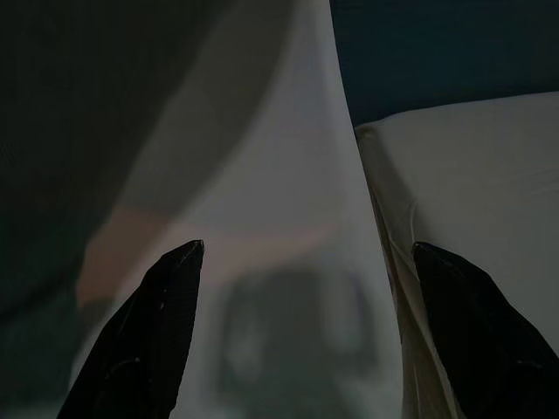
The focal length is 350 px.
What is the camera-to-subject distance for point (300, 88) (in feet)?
0.983

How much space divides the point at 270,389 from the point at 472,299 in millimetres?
177

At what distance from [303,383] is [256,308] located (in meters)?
0.058

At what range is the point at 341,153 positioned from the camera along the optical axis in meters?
0.307

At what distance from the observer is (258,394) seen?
221 mm

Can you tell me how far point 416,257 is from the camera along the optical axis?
112 millimetres

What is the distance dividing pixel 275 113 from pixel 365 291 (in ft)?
0.536

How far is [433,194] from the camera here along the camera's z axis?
385 millimetres

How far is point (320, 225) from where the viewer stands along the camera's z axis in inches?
11.12

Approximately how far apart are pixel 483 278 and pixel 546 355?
23 millimetres

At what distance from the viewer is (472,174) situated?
405 millimetres

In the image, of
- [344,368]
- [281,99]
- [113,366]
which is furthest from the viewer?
[281,99]

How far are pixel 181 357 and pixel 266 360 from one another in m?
0.156

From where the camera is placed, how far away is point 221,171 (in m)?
0.306

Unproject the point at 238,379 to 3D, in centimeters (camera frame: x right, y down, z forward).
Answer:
(-2.7, 11.3, 22.6)

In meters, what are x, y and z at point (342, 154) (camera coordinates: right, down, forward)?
(0.054, -0.043, 0.307)

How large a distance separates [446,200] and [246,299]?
0.815ft

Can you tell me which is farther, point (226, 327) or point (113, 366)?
point (226, 327)

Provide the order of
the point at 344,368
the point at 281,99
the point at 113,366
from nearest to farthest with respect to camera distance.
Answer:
the point at 113,366, the point at 344,368, the point at 281,99

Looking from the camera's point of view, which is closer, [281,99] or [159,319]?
[159,319]

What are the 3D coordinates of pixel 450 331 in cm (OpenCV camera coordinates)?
(4.3, 3.2, 8.9)

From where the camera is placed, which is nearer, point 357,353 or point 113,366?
point 113,366

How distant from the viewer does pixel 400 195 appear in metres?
0.398
